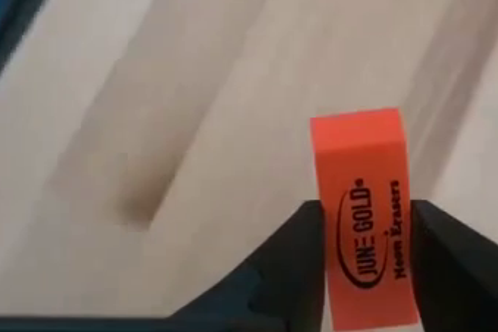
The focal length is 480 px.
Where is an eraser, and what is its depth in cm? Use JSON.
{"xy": [360, 144], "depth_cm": 10.3}
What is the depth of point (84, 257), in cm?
18.2
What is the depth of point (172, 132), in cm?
19.0
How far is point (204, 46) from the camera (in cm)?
19.7
